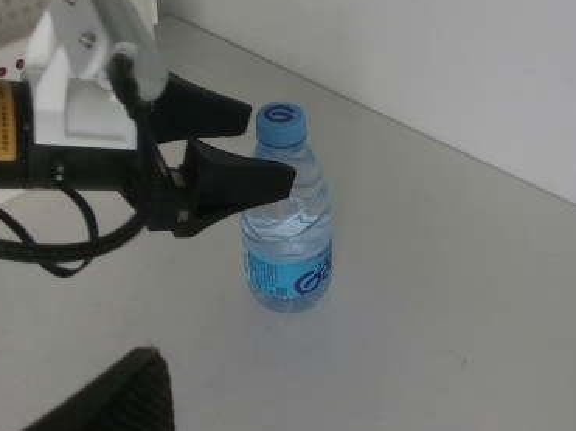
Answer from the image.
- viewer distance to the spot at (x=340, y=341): 52 centimetres.
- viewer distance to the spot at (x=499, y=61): 59 centimetres.
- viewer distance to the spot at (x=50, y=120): 34 centimetres.
